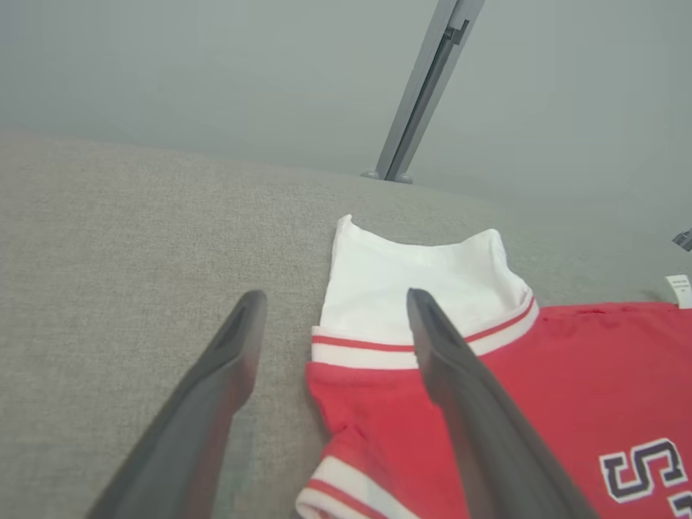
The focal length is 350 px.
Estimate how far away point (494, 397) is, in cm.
6.8
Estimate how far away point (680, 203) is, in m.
0.870
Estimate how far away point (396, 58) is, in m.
0.526
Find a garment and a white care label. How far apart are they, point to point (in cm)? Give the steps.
Garment: pixel (657, 401), depth ≈ 21.2 cm
White care label: pixel (679, 282), depth ≈ 30.4 cm
Difference across the image ≈ 12.8 cm
Depth difference = 30.4 − 21.2 = 9.2 cm
Distance = √(difference across the image² + depth difference²) = √(12.8² + 9.2²) = 15.8 cm
